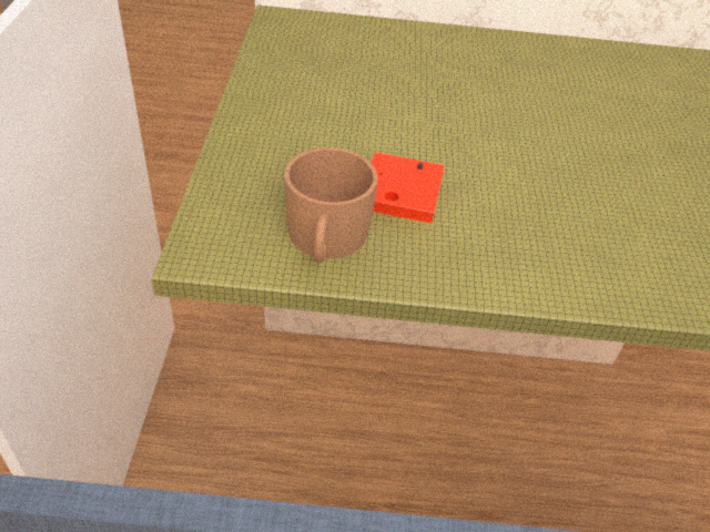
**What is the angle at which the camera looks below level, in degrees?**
Approximately 45 deg.

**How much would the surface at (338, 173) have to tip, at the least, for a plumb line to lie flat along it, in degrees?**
Approximately 2 deg.

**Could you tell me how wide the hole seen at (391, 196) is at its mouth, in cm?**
Approximately 1.8 centimetres.

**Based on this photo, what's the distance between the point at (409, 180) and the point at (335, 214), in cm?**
Approximately 17.0 centimetres.

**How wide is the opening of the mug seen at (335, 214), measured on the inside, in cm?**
Approximately 9.0 centimetres.

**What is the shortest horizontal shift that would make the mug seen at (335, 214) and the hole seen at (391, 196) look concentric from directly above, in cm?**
Approximately 8.9 centimetres.

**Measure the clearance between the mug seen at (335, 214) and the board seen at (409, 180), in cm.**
Approximately 0.9 centimetres.

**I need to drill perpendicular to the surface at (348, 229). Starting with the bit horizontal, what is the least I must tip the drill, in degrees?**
Approximately 3 deg.

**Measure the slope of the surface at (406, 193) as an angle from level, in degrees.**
Approximately 0 deg.

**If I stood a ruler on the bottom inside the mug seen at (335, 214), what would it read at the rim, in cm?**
Approximately 7.3 centimetres.

